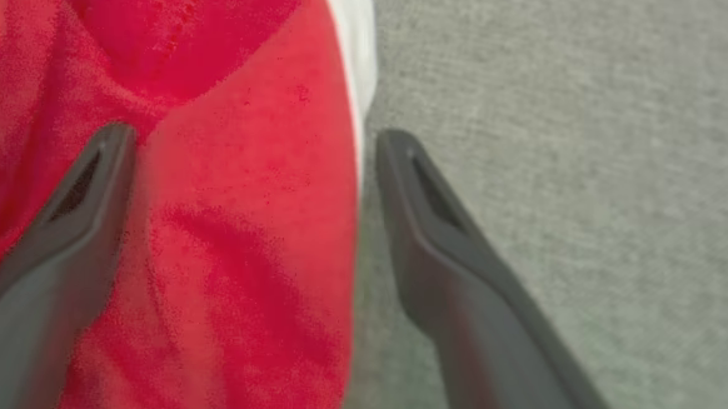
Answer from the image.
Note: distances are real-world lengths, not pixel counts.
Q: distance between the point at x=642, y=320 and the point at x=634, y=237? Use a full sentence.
The point at x=634, y=237 lies at a distance from the point at x=642, y=320 of about 1.5 cm.
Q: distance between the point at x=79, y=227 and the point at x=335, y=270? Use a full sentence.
The point at x=335, y=270 lies at a distance from the point at x=79, y=227 of about 3.6 cm.
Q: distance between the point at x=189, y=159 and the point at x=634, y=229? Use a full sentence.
The point at x=634, y=229 lies at a distance from the point at x=189, y=159 of about 7.9 cm.
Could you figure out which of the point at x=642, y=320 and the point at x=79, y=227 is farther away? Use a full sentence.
In this photo, of the point at x=642, y=320 and the point at x=79, y=227, the more distant one is the point at x=642, y=320.
